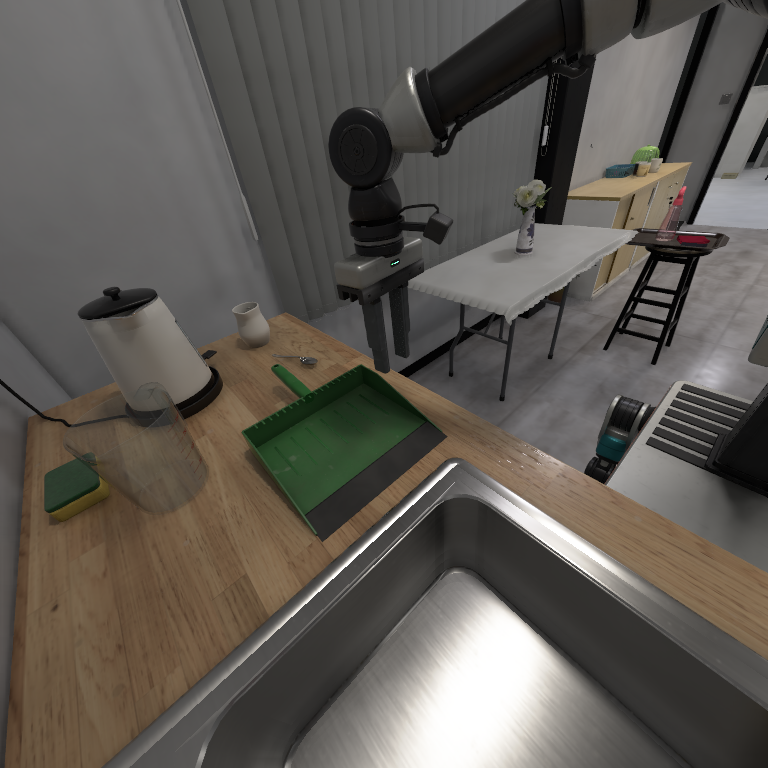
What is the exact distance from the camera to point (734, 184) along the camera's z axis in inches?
218.14

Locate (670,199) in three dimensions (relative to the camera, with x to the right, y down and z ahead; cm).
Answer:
(269.5, -173.6, 306.8)

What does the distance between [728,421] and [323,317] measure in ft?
4.630

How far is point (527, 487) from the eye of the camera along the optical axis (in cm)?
43.7

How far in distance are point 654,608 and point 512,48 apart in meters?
0.521

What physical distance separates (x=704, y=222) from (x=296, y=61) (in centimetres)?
539.1

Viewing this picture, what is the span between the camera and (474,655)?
1.433ft

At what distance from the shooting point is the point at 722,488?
617 mm

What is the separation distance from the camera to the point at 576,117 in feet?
6.442

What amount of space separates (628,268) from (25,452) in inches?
162.22

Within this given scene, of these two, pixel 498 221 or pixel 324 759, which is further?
pixel 498 221

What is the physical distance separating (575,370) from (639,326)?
0.803m

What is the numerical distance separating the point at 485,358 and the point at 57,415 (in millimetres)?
2122

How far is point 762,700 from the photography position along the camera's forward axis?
0.859 ft

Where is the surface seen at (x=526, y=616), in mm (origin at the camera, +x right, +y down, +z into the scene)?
(201, 328, 461)

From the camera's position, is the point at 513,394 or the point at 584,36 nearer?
the point at 584,36

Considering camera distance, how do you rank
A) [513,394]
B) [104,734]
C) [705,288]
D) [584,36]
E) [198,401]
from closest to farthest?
[584,36], [104,734], [198,401], [513,394], [705,288]

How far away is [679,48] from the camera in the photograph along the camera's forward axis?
2973mm

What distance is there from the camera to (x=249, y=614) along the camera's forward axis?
0.352m

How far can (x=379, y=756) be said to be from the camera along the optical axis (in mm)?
375

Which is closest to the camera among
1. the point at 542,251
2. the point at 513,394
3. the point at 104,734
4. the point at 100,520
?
the point at 104,734

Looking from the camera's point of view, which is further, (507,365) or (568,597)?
(507,365)

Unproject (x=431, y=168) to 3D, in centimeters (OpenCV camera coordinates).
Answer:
(22.6, -102.5, 155.1)
